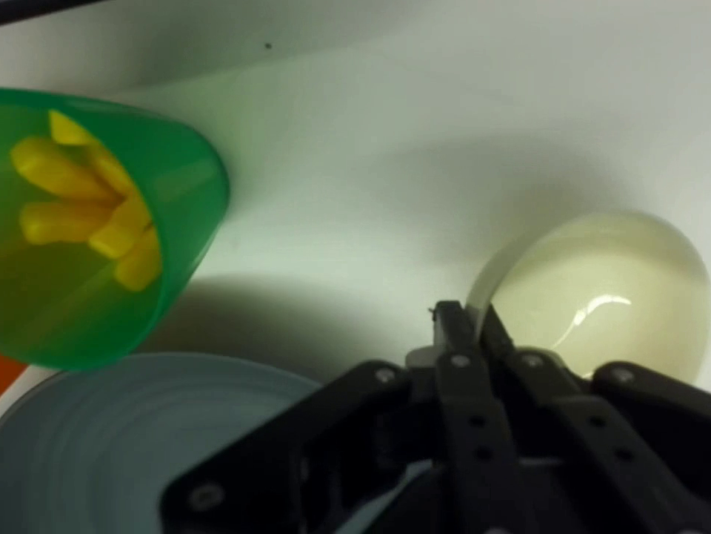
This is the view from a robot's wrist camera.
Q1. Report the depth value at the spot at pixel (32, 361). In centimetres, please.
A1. 15.6 centimetres

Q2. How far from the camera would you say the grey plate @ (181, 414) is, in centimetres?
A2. 25.5 centimetres

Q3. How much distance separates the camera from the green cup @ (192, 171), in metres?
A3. 0.164 metres

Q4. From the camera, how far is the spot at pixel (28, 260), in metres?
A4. 0.169 metres

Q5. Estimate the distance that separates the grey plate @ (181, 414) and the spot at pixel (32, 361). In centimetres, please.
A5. 10.8 centimetres

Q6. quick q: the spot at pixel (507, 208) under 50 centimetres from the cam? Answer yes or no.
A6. Yes

